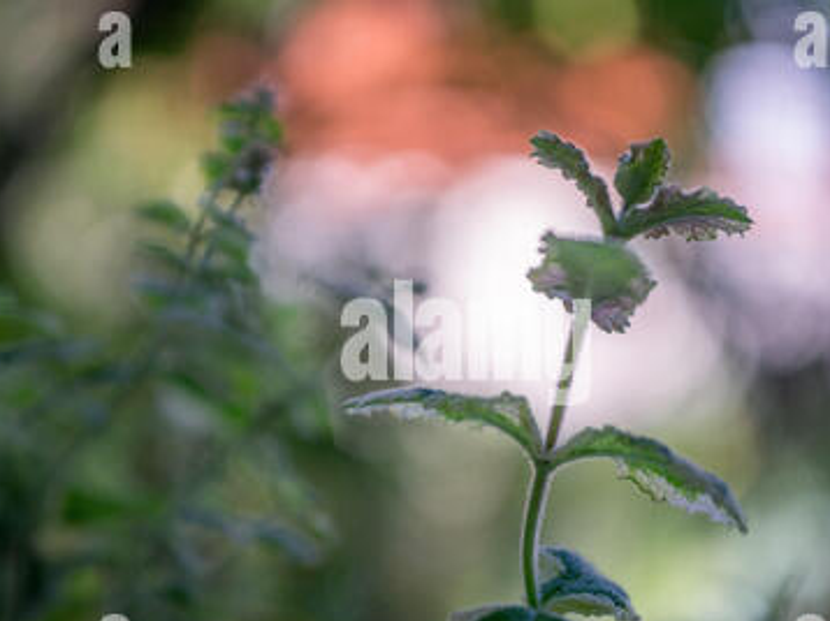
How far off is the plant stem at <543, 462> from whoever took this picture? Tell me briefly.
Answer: Roughly 0.328 m from the viewpoint.
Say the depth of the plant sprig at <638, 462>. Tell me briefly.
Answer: 0.328 m from the camera.
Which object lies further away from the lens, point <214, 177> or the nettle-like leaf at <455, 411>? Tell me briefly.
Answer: Point <214, 177>, by depth.
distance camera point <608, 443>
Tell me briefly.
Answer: About 0.325 m.
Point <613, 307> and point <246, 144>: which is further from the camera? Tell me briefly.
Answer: Point <246, 144> is further.
